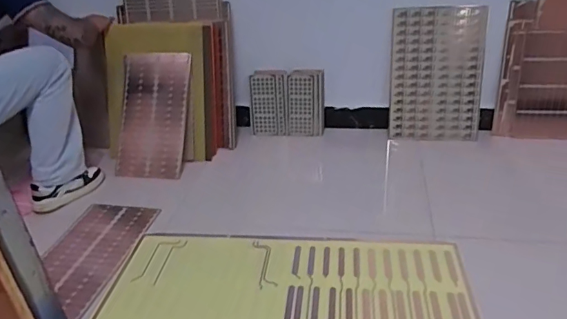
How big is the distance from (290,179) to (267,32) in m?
0.684

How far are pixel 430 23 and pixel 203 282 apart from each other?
1.466 metres

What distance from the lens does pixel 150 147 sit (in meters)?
1.781

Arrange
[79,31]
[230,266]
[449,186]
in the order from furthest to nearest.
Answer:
[449,186] → [79,31] → [230,266]

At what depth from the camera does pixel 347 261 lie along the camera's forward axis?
0.595m

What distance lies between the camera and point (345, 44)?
223.0cm

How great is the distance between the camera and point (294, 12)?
213.3 centimetres

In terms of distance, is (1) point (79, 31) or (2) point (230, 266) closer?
(2) point (230, 266)

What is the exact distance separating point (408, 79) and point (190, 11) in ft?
2.957

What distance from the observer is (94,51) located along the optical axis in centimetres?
184.1

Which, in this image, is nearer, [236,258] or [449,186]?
[236,258]

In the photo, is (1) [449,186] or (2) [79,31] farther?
(1) [449,186]

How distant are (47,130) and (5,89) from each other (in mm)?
199

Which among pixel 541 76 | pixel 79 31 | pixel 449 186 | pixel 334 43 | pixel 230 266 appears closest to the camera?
pixel 230 266

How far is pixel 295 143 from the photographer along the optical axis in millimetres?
2011

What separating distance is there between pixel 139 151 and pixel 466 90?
1.267 meters

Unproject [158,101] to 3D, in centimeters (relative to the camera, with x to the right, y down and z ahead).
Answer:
(-47.9, -22.0, 178.6)

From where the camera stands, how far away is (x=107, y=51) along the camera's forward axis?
1853mm

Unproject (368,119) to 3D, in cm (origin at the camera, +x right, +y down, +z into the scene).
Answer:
(36.6, -17.3, 200.5)

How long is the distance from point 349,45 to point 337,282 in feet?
5.994

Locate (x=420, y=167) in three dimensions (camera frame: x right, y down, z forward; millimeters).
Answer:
(560, 32, 1908)

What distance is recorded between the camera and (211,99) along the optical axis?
6.015 feet

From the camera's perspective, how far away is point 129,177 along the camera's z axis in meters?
1.797
